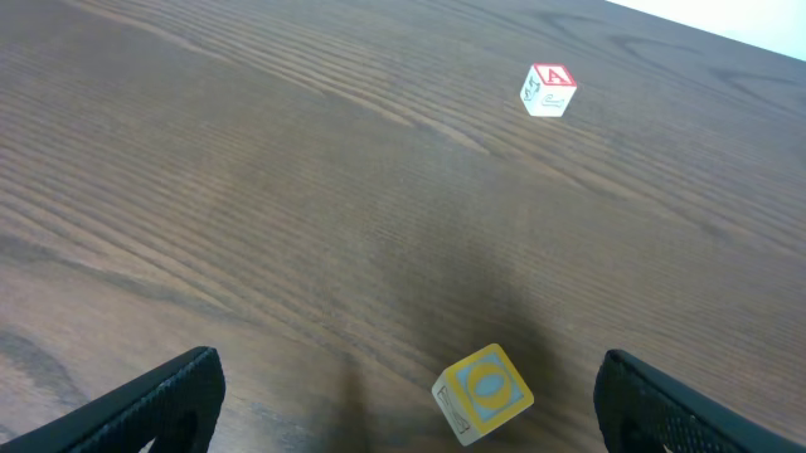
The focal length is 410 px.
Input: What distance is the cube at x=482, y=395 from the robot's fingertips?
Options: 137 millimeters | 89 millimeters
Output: 89 millimeters
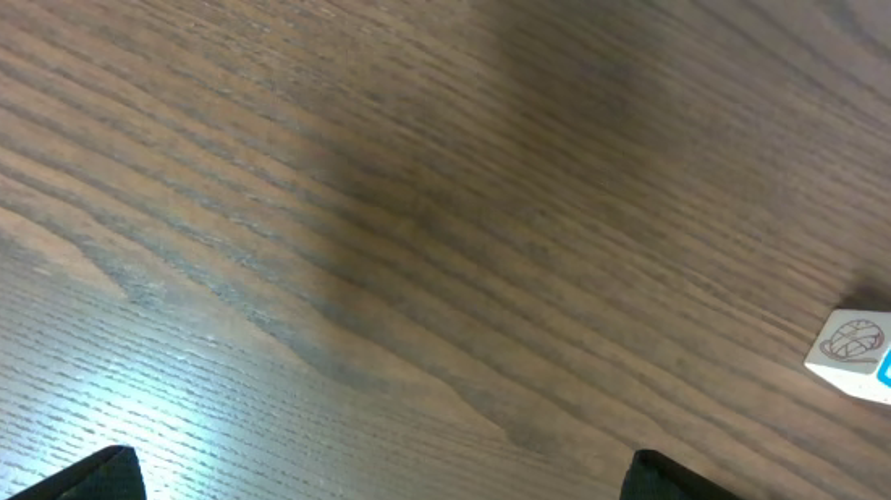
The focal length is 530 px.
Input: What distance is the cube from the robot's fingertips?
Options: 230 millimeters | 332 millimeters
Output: 230 millimeters
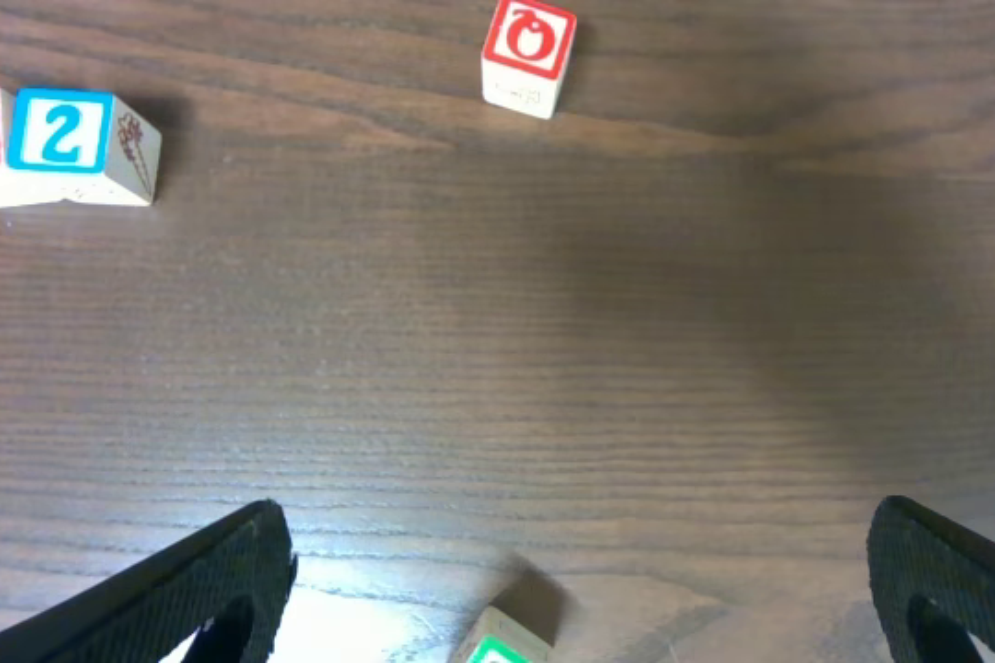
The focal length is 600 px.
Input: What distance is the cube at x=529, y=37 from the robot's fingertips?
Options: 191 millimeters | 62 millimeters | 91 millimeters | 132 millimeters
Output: 191 millimeters
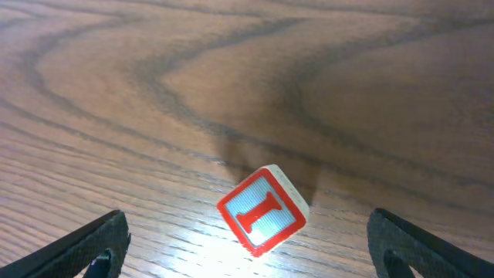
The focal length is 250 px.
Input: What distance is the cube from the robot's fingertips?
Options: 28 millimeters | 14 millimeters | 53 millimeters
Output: 14 millimeters
